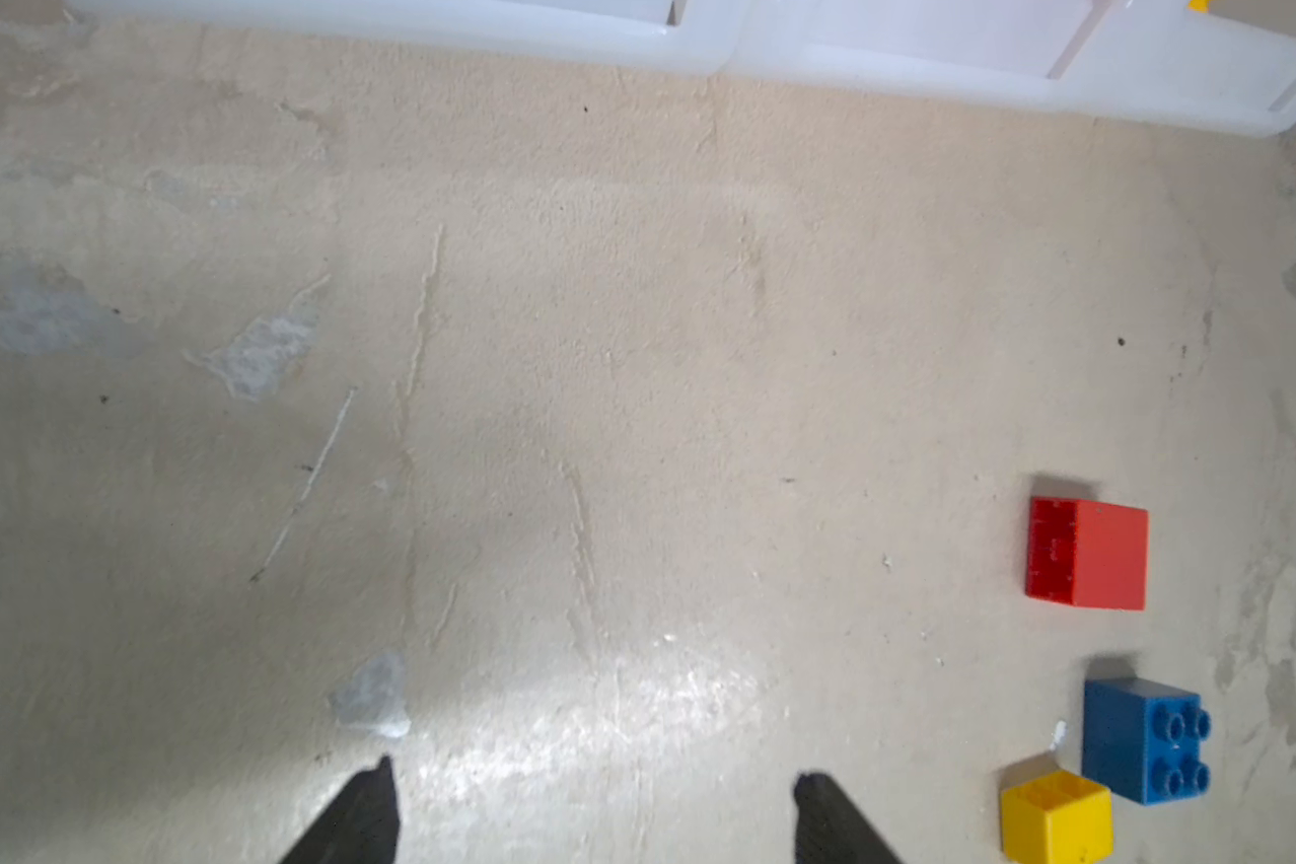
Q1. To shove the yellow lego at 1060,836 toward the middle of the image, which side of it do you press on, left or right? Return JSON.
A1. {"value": "right"}

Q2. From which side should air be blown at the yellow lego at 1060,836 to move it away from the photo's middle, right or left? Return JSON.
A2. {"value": "left"}

